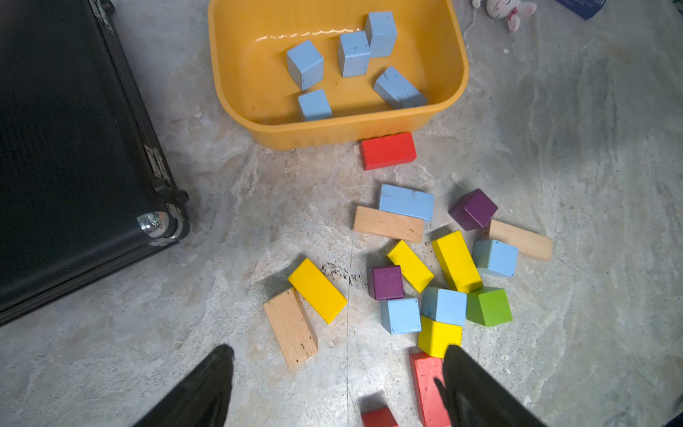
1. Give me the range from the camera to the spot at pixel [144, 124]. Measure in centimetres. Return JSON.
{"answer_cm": 23.6}
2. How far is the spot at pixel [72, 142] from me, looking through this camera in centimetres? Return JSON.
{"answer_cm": 19.6}
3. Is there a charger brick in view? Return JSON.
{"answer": false}
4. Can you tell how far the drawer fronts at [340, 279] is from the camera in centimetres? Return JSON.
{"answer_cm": null}
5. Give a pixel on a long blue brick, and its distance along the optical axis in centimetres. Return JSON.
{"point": [406, 201], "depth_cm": 26.5}
